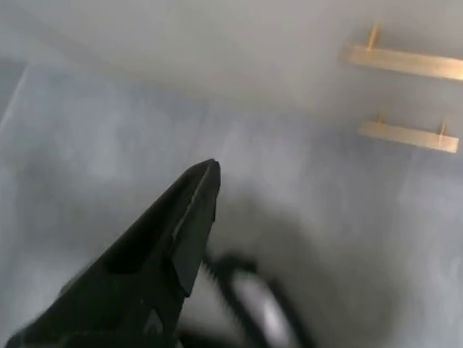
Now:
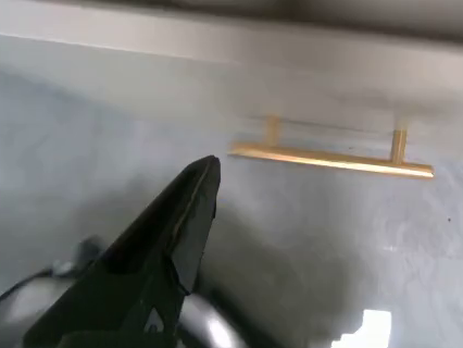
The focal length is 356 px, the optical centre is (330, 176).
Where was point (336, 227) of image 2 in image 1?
[390, 253]
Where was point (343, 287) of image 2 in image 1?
[391, 314]
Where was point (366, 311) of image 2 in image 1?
[413, 343]
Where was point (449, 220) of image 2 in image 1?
out of view
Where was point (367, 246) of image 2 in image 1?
[420, 276]
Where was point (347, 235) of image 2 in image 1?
[400, 262]
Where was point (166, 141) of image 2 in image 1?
[247, 156]
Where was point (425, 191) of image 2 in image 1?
out of view
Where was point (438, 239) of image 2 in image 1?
out of view
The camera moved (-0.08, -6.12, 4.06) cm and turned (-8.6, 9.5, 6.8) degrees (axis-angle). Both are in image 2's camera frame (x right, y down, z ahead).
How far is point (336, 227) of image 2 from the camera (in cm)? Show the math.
Match in image 1: (390, 253)
Lens distortion: small
With the camera's turn undone = (390, 253) rotated by (8.6, -9.5, -6.8) degrees = (335, 194)
Disparity in y = 194 - 227 = -33 px
Pixels from centre = 194 - 176 = 18 px
Depth = (focal length · move down - pixels from centre · move ahead) / disparity = (356 · (-6.12) - 18 · 4.06) / (-33) = (-2178.72 - 73.08) / (-33) = -2251.8 / (-33) = 68.2 cm
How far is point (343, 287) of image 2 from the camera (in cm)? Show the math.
Match in image 1: (391, 314)
Lens distortion: small
With the camera's turn undone = (391, 314) rotated by (8.6, -9.5, -6.8) degrees = (342, 250)
Disparity in y = 250 - 287 = -37 px
Pixels from centre = 250 - 176 = 74 px
Depth = (focal length · move down - pixels from centre · move ahead) / disparity = (356 · (-6.12) - 74 · 4.06) / (-37) = (-2178.72 - 300.44) / (-37) = -2479.16 / (-37) = 67.0 cm
